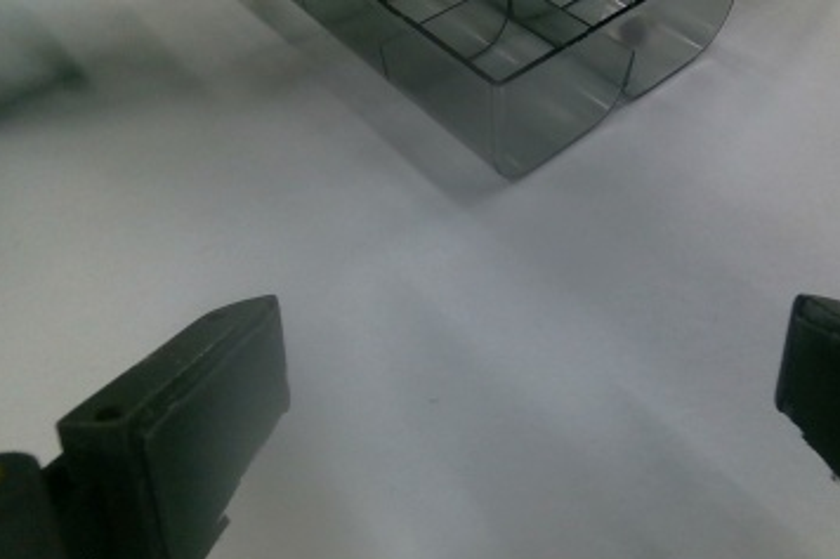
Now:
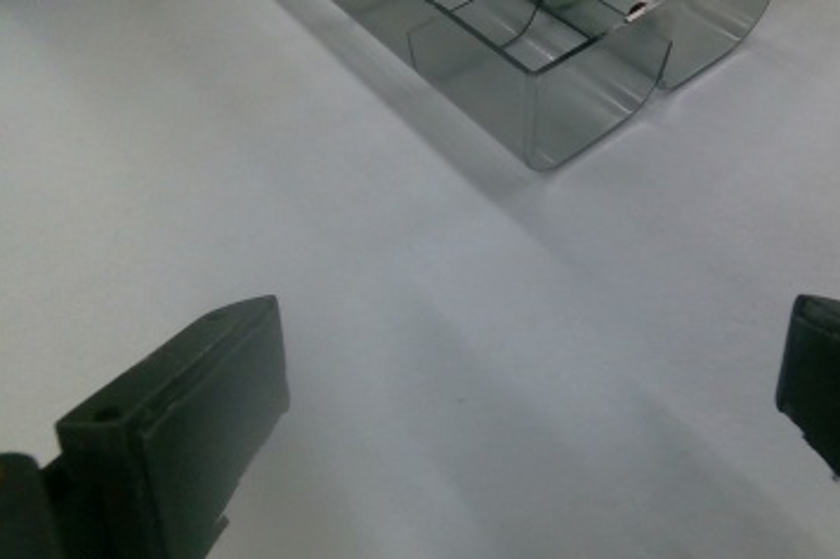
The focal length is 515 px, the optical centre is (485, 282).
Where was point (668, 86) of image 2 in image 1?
[634, 93]
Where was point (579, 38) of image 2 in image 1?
[546, 48]
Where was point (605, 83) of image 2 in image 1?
[571, 91]
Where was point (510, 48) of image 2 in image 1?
[479, 59]
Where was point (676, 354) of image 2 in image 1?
[643, 353]
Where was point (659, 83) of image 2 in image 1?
[625, 90]
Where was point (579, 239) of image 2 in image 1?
[549, 243]
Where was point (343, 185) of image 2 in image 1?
[317, 193]
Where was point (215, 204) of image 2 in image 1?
[189, 214]
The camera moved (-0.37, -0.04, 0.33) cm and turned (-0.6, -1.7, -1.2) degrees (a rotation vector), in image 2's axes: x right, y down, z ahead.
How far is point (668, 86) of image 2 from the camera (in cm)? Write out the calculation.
Same point in image 1: (634, 93)
Lens distortion: small
With the camera's turn undone = (634, 93) rotated by (0.6, 1.7, 1.2) degrees = (655, 88)
Shift in x = 655 − 668 = -13 px
Pixels from centre = 655 − 485 = 170 px
Depth = (focal length × move right − pixels from centre × move ahead) / shift = (515 × (-0.37) − 170 × 0.33) / (-13) = (-190.55 − 56.1) / (-13) = -246.65 / (-13) = 19.0 cm
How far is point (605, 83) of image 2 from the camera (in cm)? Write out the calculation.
Same point in image 1: (571, 91)
Lens distortion: small
With the camera's turn undone = (571, 91) rotated by (0.6, 1.7, 1.2) degrees = (591, 86)
Shift in x = 591 − 605 = -14 px
Pixels from centre = 591 − 485 = 106 px
Depth = (focal length × move right − pixels from centre × move ahead) / shift = (515 × (-0.37) − 106 × 0.33) / (-14) = (-190.55 − 34.98) / (-14) = -225.53 / (-14) = 16.1 cm
